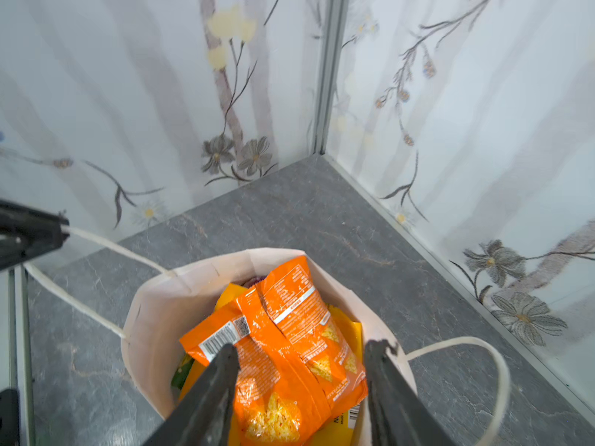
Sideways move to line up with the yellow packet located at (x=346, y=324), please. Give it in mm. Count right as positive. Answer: +48
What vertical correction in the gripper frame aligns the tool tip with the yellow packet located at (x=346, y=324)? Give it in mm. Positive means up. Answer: -112
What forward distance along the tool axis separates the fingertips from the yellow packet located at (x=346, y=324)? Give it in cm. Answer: 11.6
